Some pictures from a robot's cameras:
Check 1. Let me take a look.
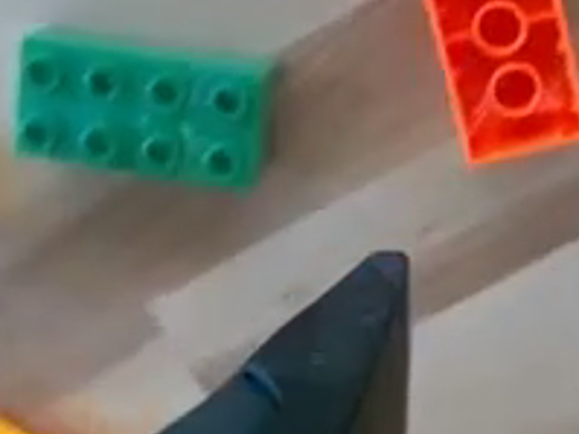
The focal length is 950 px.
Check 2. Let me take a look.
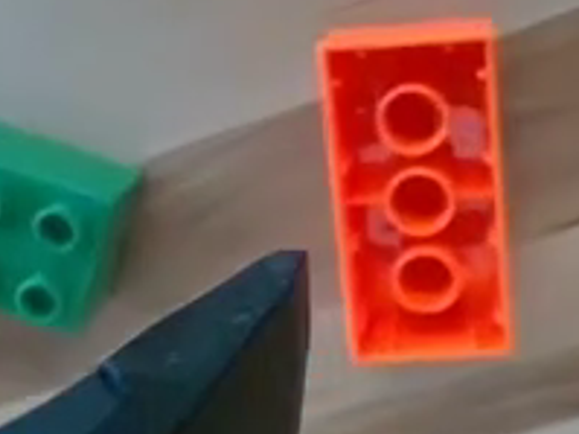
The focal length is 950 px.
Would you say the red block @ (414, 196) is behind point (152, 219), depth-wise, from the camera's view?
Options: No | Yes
No
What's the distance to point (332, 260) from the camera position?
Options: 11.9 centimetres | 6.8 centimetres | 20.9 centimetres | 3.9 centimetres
20.9 centimetres
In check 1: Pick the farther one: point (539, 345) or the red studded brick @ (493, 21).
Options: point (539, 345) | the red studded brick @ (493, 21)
point (539, 345)
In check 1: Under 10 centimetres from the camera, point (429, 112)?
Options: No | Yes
No
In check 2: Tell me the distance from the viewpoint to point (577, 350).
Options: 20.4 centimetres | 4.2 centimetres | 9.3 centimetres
20.4 centimetres
